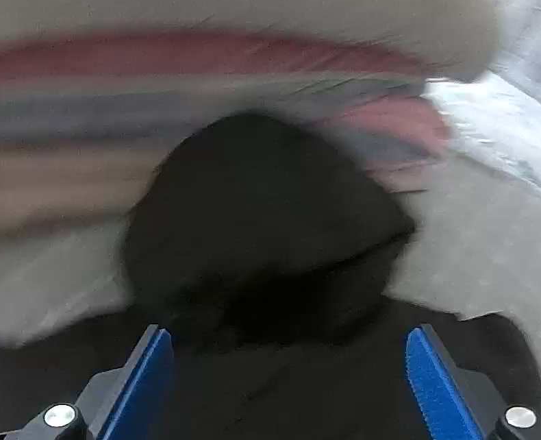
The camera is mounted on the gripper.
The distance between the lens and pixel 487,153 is 0.965 m.
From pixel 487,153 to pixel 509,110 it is 0.416 m.
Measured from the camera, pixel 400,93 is 0.606 m away.
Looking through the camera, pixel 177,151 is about 0.492 m away.
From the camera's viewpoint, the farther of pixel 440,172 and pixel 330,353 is pixel 440,172.
